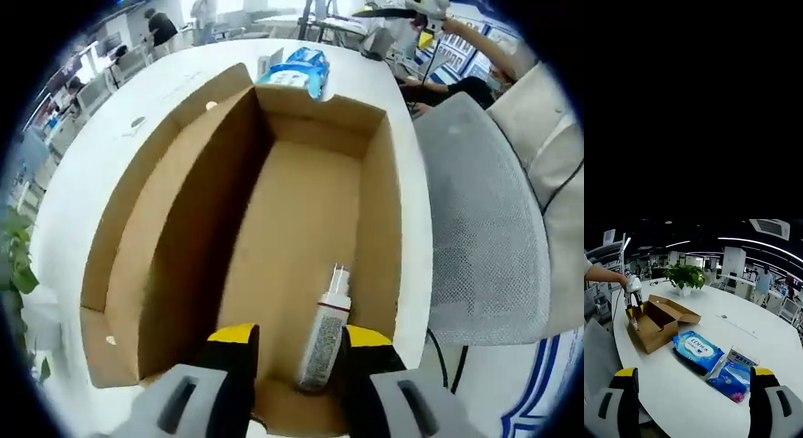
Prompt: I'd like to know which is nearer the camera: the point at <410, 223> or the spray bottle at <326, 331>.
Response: spray bottle at <326, 331>

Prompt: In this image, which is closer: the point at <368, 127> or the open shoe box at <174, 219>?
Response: open shoe box at <174, 219>

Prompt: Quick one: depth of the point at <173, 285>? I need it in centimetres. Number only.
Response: 11.5

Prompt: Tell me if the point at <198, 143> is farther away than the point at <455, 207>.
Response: No

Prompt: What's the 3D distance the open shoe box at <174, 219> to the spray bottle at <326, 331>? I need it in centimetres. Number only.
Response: 14.4

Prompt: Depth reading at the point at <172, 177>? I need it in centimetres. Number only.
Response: 12.9

